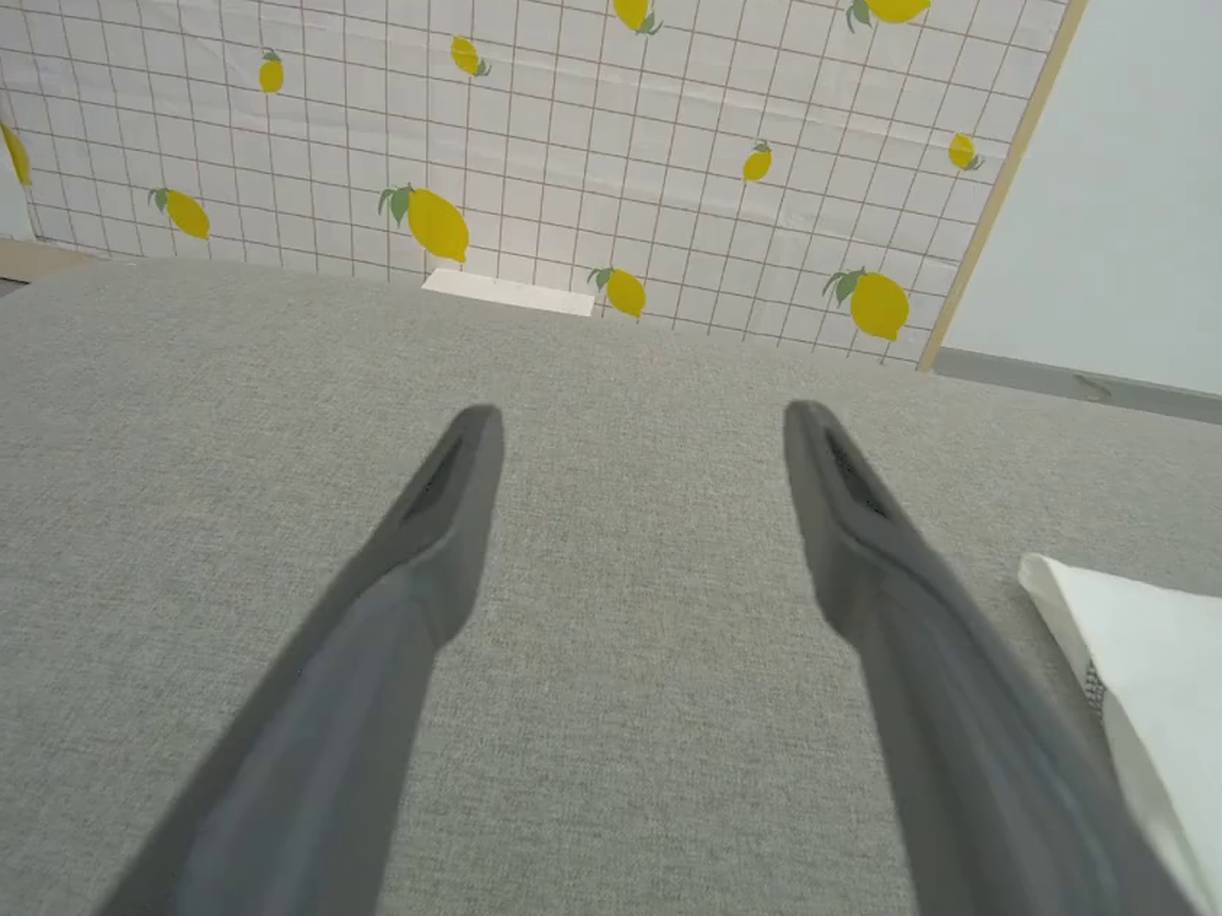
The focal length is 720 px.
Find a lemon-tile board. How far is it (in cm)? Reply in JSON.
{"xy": [647, 94], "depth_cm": 82.9}
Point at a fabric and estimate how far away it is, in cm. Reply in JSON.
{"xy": [21, 544], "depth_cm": 23.5}
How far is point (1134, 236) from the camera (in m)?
1.04
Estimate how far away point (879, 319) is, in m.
0.95
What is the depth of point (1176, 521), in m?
0.34
